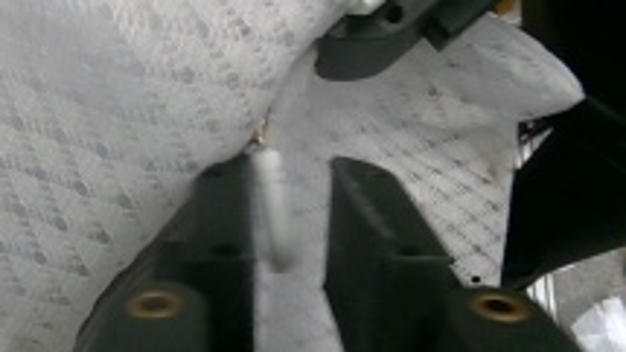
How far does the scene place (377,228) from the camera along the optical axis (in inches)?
3.33

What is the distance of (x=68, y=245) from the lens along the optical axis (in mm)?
121

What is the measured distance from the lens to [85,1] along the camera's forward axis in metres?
0.106

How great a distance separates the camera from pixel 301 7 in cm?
11.6

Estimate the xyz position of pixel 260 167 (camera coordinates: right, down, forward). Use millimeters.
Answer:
(-10, -2, 117)

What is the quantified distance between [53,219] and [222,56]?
0.151 feet

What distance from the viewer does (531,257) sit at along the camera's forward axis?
1.232 ft

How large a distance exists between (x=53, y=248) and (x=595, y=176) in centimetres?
26.1

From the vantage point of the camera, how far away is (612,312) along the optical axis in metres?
1.420

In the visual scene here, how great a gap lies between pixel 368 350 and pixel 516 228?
0.993 ft

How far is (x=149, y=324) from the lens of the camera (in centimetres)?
6.8

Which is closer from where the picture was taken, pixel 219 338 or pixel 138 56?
pixel 219 338

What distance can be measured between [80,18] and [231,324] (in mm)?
62

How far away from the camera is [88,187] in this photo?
0.391 ft

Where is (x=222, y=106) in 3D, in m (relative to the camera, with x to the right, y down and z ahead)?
(-0.017, -0.013, 0.116)

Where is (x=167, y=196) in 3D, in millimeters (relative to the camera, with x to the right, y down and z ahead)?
(-28, 4, 121)

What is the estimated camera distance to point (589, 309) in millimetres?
1386

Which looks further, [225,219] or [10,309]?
[10,309]

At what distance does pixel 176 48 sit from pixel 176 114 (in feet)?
0.039
